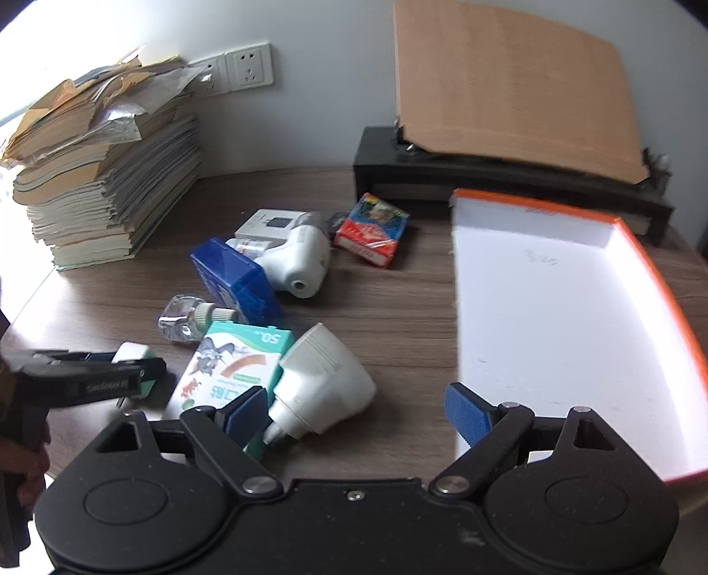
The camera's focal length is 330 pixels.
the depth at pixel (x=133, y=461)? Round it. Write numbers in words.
Five centimetres

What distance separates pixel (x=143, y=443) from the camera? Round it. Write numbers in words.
Six centimetres

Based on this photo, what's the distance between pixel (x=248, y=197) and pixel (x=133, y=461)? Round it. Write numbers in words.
Fifty centimetres

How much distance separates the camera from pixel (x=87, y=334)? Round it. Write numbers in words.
Twenty-nine centimetres

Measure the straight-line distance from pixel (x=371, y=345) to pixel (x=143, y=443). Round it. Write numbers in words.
Twenty-one centimetres

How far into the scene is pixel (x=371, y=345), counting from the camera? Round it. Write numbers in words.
Twenty-seven centimetres

